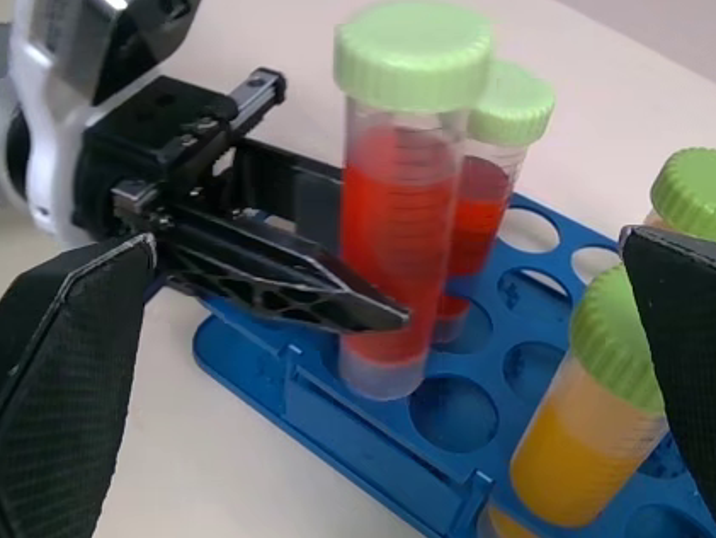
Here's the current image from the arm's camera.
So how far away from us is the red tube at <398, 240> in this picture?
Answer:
It's roughly 0.17 m from the lens.
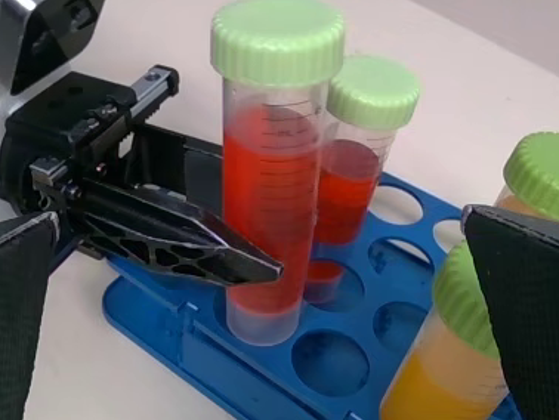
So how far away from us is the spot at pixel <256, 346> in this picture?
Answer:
It's roughly 0.21 m from the lens.
